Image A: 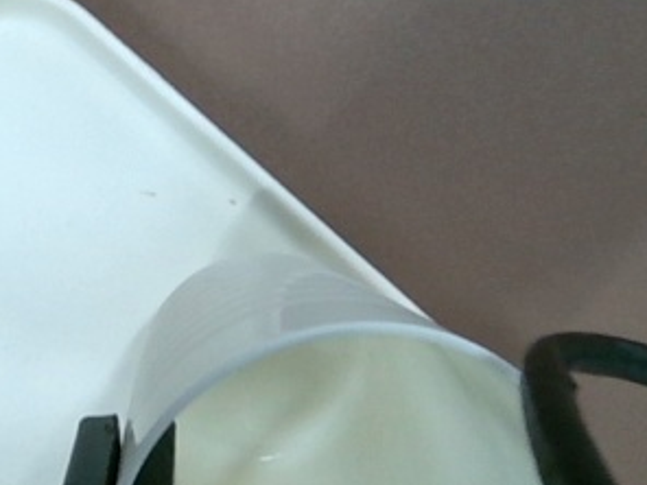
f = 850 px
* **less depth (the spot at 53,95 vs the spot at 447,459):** the spot at 447,459
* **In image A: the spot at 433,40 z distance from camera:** 228 mm
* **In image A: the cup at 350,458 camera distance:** 207 mm
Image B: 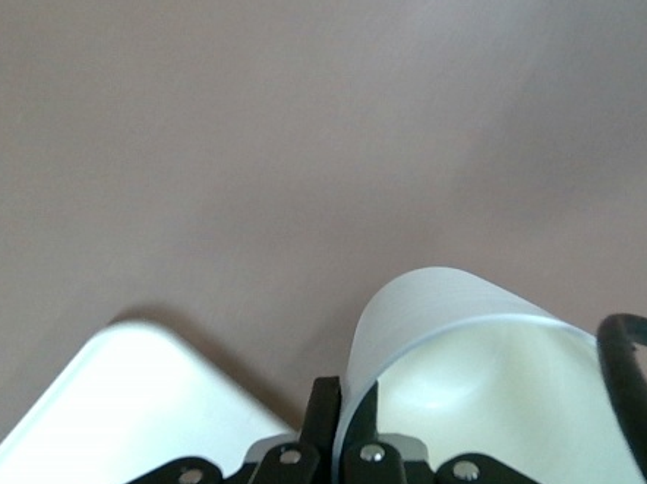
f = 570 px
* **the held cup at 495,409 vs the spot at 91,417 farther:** the spot at 91,417
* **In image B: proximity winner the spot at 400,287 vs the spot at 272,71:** the spot at 400,287
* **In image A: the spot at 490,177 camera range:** 236 mm
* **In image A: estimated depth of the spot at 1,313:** 229 mm
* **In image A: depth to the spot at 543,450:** 144 mm
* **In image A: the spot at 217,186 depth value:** 227 mm
